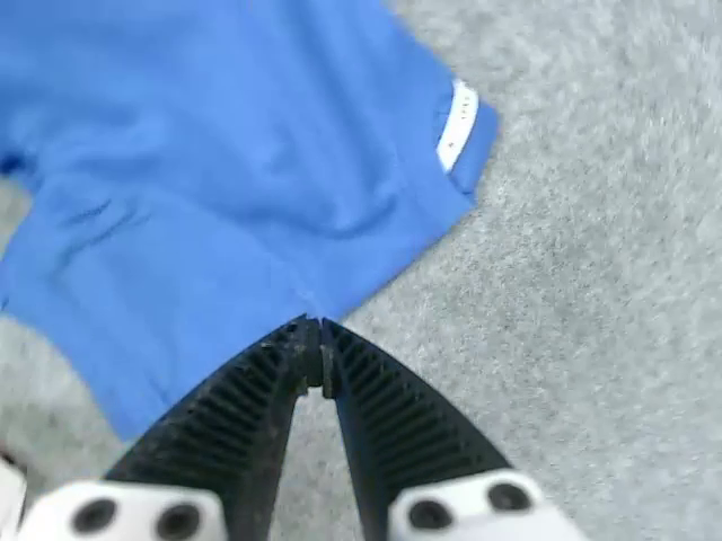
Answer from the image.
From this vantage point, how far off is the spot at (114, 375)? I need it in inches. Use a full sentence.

The depth of the spot at (114, 375) is 9.5 inches.

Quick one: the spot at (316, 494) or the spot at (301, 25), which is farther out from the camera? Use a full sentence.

Of the spot at (301, 25) and the spot at (316, 494), the camera is farther from the spot at (316, 494).

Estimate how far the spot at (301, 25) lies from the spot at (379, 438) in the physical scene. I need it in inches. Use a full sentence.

The Euclidean distance from the spot at (379, 438) to the spot at (301, 25) measures 7.1 inches.

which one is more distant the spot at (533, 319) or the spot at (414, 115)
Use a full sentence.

As for the spot at (533, 319) and the spot at (414, 115), the farther away is the spot at (533, 319).

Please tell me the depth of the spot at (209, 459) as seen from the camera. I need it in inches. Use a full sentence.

The depth at the spot at (209, 459) is 3.4 inches.

